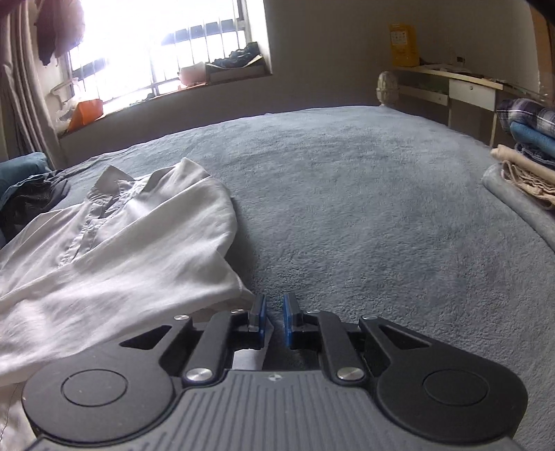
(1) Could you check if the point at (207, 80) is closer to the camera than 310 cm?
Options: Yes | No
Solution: Yes
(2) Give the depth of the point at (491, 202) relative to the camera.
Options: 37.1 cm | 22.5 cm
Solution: 22.5 cm
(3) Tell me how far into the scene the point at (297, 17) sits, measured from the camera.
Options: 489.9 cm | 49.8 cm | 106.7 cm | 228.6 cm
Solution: 106.7 cm
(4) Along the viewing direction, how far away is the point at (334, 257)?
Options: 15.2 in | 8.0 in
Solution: 8.0 in
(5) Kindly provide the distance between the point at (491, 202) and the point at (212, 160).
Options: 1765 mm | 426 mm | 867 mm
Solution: 426 mm
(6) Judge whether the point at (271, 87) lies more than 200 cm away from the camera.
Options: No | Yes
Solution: No
